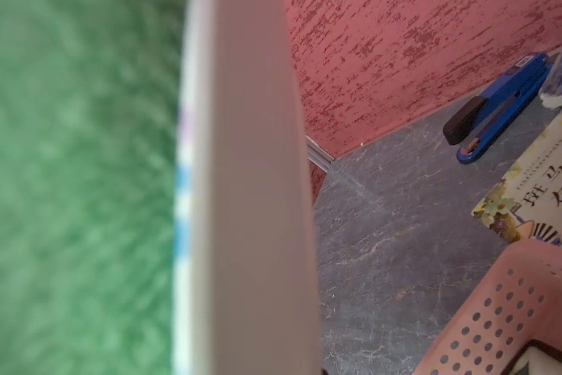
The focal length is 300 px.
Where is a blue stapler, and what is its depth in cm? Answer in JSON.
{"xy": [491, 109], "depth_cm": 41.2}
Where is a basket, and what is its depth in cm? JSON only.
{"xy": [547, 295], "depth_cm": 26.7}
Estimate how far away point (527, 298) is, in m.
0.263
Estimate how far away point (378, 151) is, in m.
0.685
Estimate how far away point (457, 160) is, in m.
0.468
